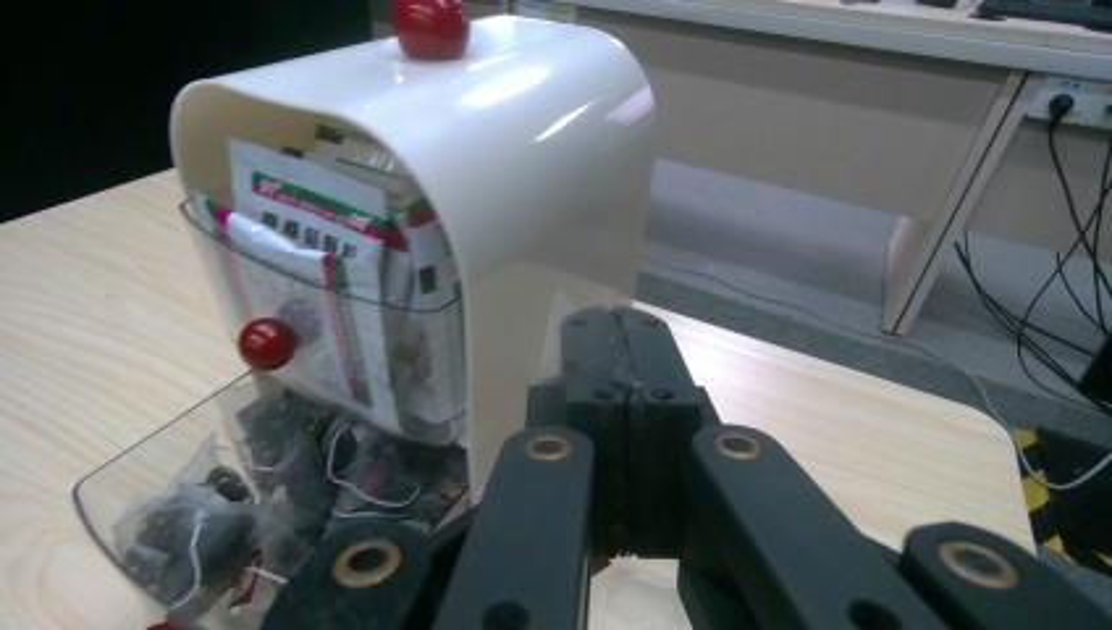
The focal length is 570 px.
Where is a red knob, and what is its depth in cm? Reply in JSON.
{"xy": [268, 345], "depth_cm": 18.2}
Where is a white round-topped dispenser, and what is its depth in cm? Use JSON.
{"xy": [538, 169], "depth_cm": 18.1}
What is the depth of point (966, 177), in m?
1.233
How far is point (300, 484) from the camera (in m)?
0.237
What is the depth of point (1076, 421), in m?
1.288
